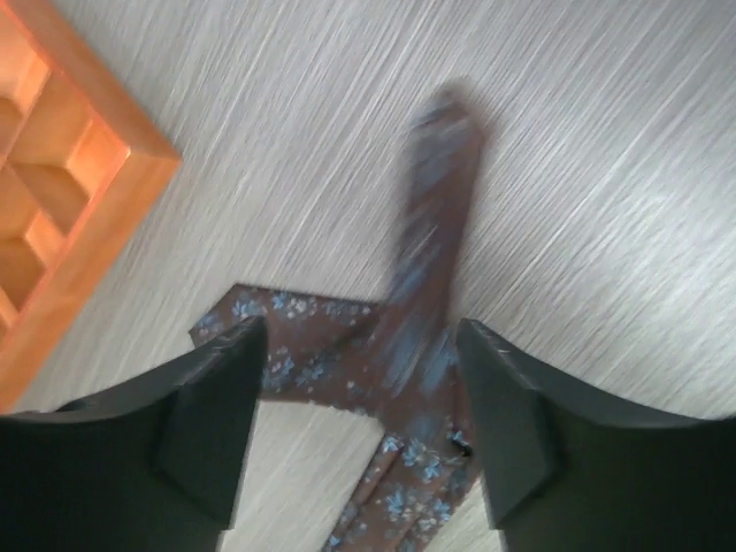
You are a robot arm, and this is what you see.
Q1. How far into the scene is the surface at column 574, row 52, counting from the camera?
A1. It's about 23.4 centimeters away.

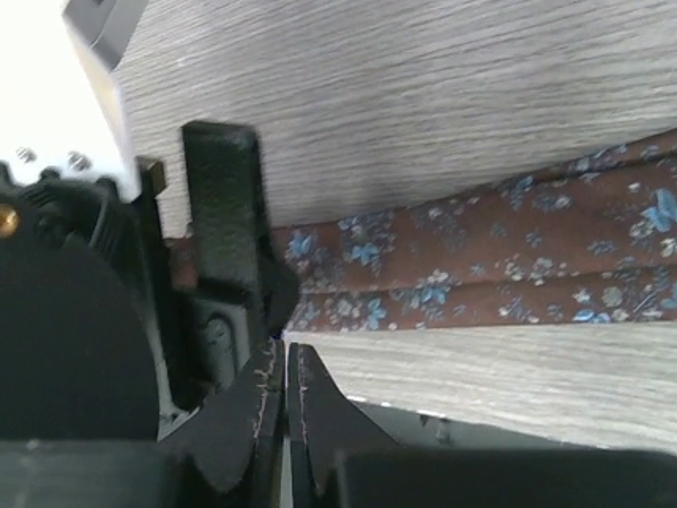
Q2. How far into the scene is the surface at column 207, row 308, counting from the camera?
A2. It's about 18.5 centimeters away.

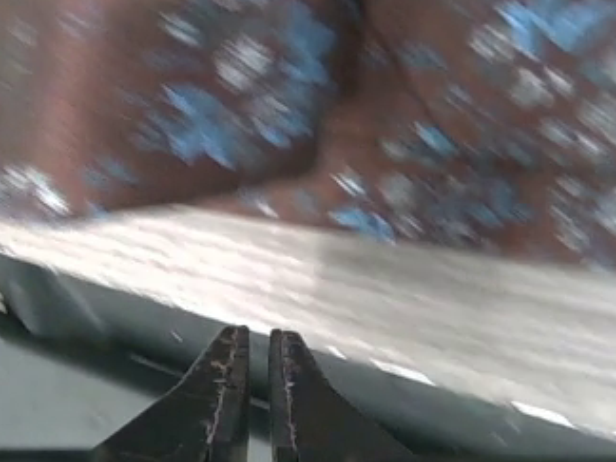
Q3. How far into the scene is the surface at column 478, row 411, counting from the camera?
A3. It's about 16.0 centimeters away.

